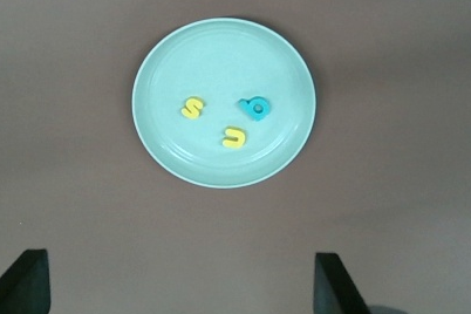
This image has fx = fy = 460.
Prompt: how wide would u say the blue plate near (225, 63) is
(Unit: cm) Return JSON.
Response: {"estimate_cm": 19.9}

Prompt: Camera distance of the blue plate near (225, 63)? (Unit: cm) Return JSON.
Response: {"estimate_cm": 49.7}

